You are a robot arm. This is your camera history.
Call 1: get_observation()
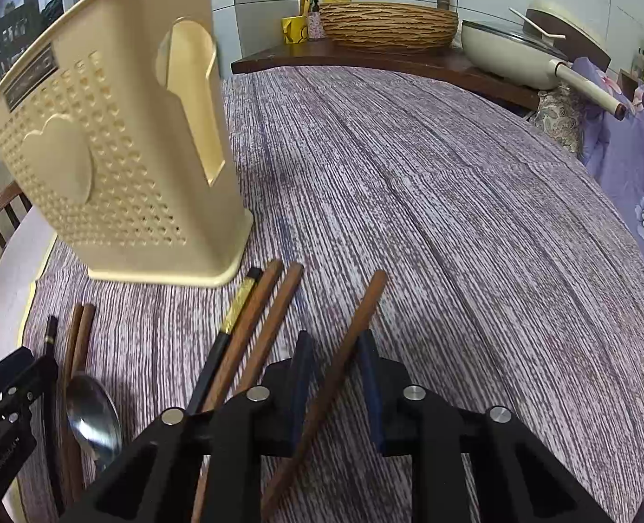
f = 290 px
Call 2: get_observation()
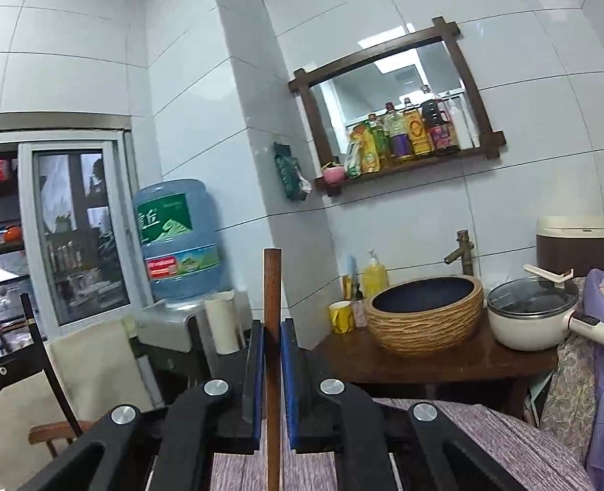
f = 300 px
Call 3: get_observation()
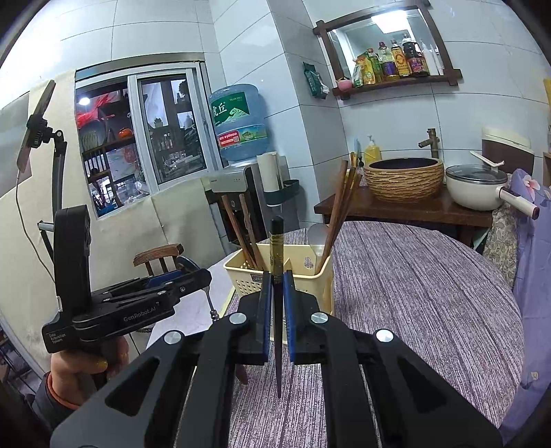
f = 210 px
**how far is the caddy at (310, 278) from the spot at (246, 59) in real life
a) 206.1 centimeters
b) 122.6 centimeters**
b

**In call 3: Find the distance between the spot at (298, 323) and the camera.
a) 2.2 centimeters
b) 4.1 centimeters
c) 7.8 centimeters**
c

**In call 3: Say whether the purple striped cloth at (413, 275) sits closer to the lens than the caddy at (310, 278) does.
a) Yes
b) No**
b

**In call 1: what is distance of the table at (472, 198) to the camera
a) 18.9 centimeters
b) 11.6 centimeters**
a

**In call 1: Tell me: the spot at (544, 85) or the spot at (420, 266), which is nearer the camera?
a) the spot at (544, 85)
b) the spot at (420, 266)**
b

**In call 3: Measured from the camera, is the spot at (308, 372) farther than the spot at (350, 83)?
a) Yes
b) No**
b

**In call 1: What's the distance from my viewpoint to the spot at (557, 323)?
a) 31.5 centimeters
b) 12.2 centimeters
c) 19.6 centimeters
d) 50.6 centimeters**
b

